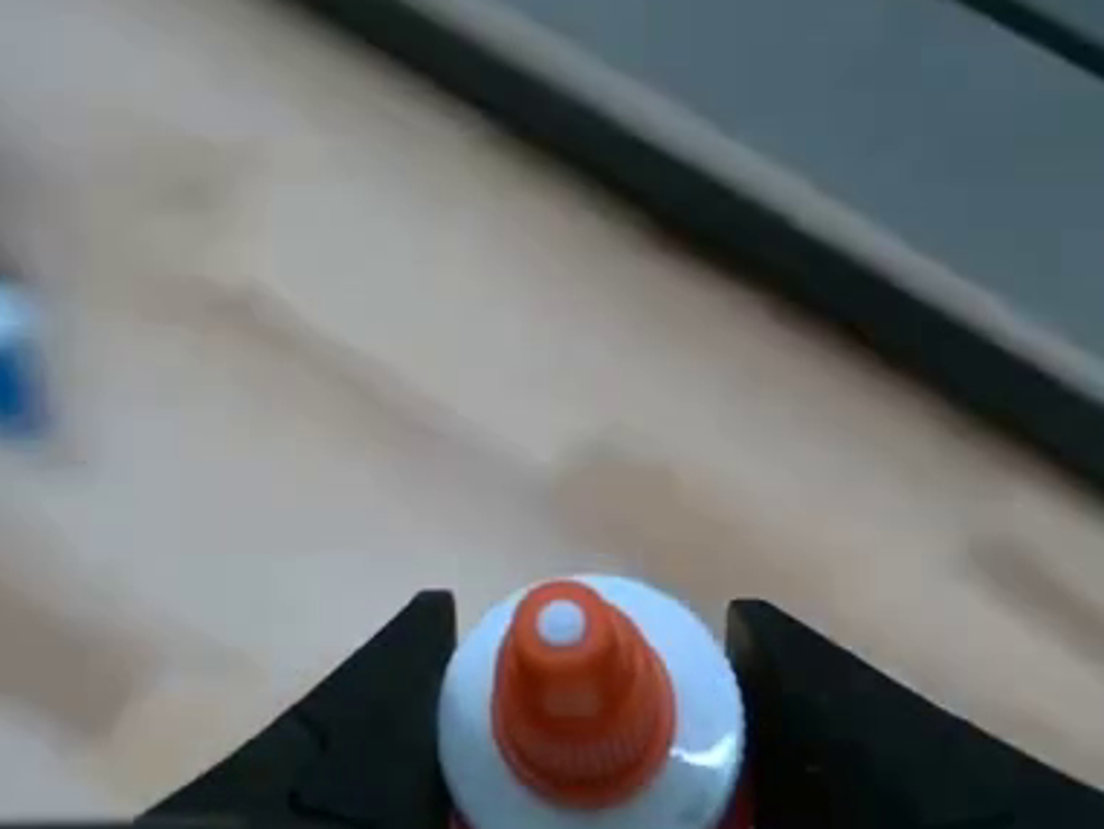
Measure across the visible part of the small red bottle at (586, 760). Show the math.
True span: about 2.7 cm
Edge pixels: (444, 771), (744, 749)
Apparent span = sqrt((744 - 444)^2 + (771 - 749)^2) = 301 px
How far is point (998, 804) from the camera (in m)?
0.061
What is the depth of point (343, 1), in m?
0.318
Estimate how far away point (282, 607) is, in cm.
25.2
